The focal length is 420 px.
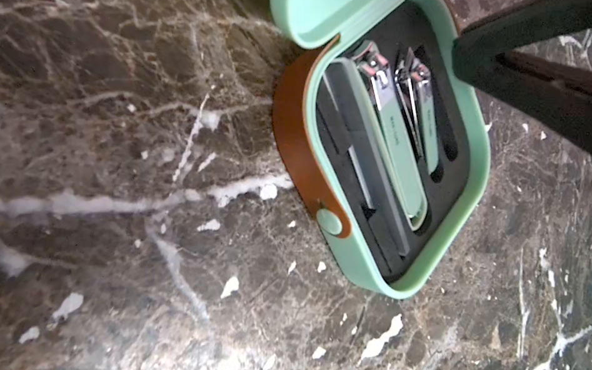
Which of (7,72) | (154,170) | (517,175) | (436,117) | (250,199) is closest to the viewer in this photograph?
(7,72)

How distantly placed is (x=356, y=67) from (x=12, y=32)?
0.374ft

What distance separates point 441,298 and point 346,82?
135 millimetres

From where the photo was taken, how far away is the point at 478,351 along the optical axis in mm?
265

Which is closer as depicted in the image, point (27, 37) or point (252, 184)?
point (27, 37)

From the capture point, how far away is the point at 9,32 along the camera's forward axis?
0.10m

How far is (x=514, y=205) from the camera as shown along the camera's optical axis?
0.29 m

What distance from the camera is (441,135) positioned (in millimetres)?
212

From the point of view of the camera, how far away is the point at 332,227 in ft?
0.54

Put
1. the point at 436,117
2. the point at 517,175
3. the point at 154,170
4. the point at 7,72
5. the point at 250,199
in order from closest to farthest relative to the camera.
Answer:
the point at 7,72 < the point at 154,170 < the point at 250,199 < the point at 436,117 < the point at 517,175

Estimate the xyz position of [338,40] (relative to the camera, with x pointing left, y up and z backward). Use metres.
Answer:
(-0.014, 0.048, -0.151)

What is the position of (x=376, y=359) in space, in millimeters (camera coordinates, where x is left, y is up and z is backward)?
(-37, -76, -205)

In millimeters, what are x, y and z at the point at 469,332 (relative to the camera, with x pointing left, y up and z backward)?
(-99, -79, -258)

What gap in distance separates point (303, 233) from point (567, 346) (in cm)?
29.3

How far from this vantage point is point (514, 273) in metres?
0.29

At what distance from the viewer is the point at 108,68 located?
0.395 feet

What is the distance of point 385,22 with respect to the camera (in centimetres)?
17.6

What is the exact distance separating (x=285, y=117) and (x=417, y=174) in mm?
73

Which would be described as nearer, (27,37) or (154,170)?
(27,37)

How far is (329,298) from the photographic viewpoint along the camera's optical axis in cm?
18.4

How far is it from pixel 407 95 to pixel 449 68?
1.38 inches

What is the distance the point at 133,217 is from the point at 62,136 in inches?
1.20

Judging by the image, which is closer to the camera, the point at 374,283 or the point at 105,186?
the point at 105,186
